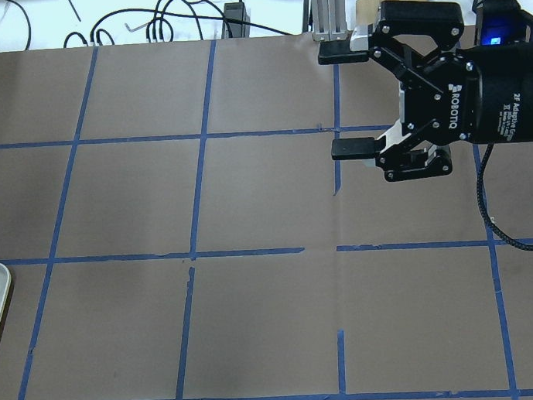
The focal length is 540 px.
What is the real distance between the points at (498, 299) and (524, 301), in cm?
3.9
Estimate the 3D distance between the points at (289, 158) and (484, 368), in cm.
48.1
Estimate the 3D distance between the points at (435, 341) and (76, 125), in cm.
77.0
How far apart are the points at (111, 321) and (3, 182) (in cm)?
36.5
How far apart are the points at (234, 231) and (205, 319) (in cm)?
15.7
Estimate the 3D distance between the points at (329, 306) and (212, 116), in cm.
43.6
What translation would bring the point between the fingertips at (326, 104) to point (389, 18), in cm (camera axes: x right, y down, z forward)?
4.3, -3.9, -7.0
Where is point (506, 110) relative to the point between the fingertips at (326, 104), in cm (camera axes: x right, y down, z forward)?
13.1, 1.7, -4.5
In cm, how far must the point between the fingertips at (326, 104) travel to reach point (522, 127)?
15.3
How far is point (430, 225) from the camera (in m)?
0.897
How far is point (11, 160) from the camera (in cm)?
99.5
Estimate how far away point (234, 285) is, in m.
0.867
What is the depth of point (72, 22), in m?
1.238
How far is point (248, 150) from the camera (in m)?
0.979
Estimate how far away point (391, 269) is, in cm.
86.4
